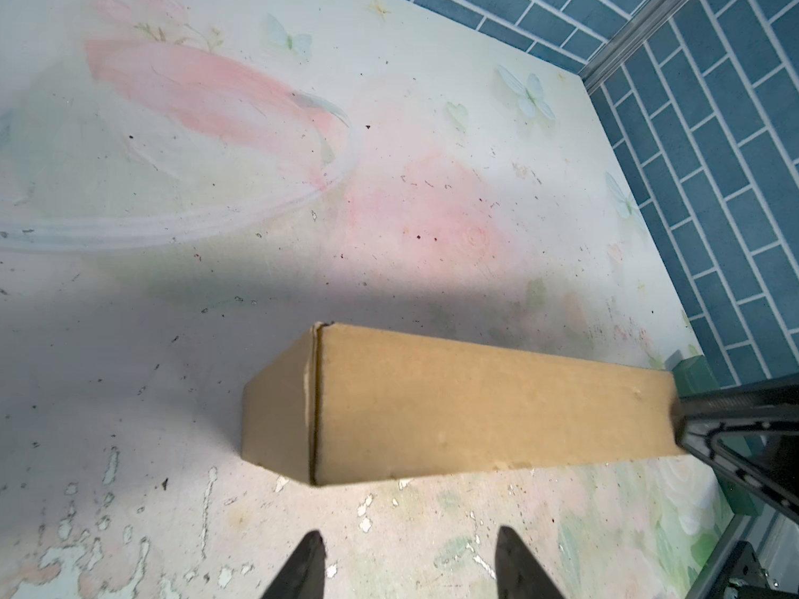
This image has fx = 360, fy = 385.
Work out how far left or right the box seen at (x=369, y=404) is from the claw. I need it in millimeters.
left by 10 mm

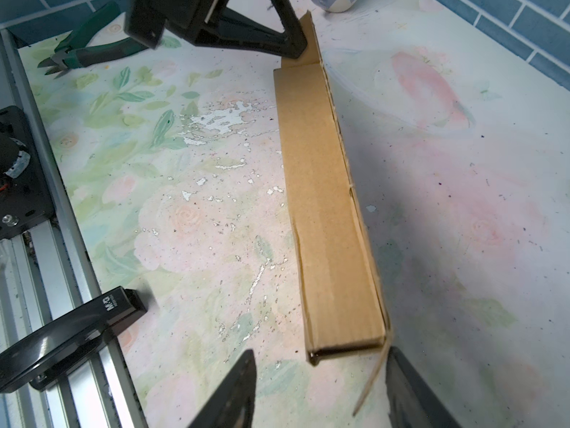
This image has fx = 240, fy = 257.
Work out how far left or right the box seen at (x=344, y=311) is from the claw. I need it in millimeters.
right by 14 mm

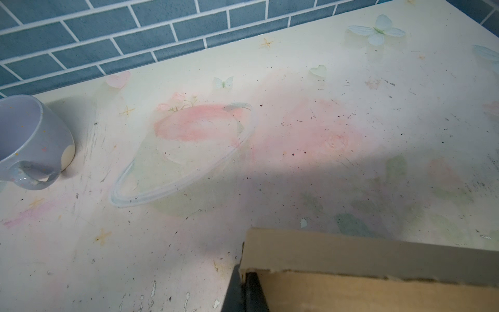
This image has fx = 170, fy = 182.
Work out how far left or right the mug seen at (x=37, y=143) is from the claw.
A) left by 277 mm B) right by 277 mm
A) left by 277 mm

